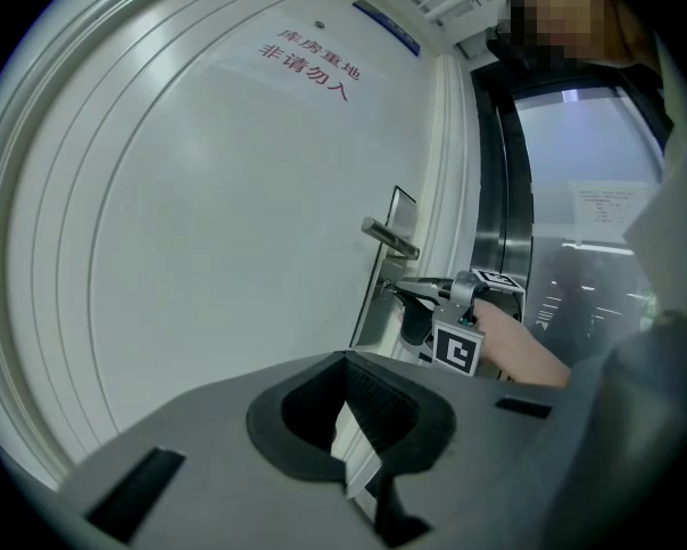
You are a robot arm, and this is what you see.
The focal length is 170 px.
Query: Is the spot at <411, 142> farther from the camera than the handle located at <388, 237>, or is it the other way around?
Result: The spot at <411, 142>
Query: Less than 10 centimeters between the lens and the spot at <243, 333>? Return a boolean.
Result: False
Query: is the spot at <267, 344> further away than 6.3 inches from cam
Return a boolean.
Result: True
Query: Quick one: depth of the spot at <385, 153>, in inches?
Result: 11.6 inches
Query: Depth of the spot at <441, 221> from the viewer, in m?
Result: 0.354 meters
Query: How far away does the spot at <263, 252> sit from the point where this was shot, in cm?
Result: 21.5 centimeters
